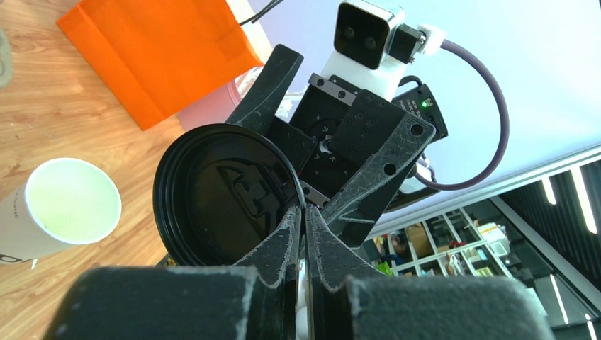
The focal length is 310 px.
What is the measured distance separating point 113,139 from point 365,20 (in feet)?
1.51

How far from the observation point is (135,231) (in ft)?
1.54

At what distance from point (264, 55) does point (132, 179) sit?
302mm

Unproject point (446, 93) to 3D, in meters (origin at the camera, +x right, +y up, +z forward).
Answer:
(0.358, 0.203, 0.780)

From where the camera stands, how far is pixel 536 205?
4.44m

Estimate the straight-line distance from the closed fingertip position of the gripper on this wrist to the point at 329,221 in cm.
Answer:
2.9

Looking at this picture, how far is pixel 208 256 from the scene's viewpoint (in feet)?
0.59

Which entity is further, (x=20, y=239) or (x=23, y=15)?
(x=23, y=15)

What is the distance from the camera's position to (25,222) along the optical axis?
0.844ft

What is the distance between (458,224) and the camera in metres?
5.26

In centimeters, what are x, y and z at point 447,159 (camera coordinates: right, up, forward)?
(38.7, 3.8, 83.4)

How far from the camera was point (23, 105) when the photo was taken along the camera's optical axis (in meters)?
0.39

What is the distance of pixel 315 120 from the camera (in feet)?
0.82

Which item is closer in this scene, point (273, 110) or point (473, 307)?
point (473, 307)

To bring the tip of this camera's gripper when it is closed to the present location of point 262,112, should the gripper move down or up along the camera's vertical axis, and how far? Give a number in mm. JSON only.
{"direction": "up", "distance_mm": 60}

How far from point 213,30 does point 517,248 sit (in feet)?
18.13

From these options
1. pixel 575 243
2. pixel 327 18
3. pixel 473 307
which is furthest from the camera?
pixel 575 243

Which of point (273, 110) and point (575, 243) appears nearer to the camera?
point (273, 110)

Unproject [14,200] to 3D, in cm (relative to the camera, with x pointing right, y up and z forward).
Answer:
(-25.4, -2.4, 26.4)

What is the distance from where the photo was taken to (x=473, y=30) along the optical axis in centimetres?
72.4

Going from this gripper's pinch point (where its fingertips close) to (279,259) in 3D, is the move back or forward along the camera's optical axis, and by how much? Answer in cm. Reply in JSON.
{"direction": "back", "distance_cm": 6.9}

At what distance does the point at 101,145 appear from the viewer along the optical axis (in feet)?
1.56

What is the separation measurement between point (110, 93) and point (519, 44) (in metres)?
0.89

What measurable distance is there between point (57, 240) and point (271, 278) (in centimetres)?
28.9

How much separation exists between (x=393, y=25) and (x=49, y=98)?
47.6 centimetres

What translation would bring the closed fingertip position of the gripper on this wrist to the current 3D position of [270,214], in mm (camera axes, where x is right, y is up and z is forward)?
(-18, -6, 19)

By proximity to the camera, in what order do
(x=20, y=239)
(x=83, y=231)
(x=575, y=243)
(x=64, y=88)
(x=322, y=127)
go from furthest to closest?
(x=575, y=243) > (x=64, y=88) > (x=83, y=231) > (x=20, y=239) > (x=322, y=127)
